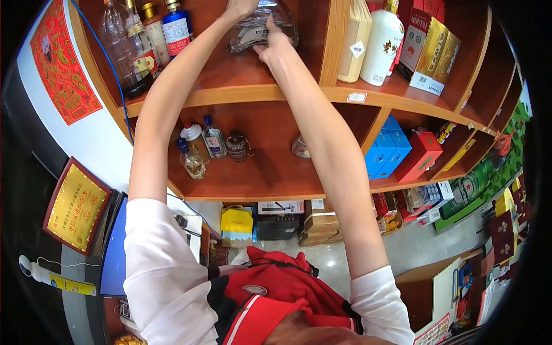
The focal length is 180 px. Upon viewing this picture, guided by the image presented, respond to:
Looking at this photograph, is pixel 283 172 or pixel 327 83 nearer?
pixel 327 83

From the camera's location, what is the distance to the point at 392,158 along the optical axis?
1.959 ft

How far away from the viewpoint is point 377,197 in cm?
116.1

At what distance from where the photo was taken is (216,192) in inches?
27.93

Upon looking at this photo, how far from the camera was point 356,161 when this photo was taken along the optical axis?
0.724 ft

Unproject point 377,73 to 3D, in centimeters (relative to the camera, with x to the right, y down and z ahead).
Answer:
(23.9, -19.1, 29.0)

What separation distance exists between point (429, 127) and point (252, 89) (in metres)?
1.01

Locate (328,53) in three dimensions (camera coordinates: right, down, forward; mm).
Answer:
(101, -181, 240)

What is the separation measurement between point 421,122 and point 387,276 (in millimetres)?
906

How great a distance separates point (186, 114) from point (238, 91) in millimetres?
467

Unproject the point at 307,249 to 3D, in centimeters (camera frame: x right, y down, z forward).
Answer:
(38.7, 83.1, 150.3)

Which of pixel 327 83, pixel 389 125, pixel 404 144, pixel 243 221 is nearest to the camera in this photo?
pixel 327 83

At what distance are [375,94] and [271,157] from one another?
56.7 centimetres

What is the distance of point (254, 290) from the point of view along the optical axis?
0.24 metres

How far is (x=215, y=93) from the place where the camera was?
0.989ft

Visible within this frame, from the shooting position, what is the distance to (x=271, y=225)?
113.9 centimetres

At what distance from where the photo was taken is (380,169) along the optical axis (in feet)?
2.23

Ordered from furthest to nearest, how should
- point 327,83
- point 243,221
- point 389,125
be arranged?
1. point 243,221
2. point 389,125
3. point 327,83

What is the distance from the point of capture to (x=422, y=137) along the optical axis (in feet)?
1.76

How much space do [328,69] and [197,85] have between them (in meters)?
0.25

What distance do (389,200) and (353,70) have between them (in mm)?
1167

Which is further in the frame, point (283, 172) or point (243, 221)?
point (243, 221)
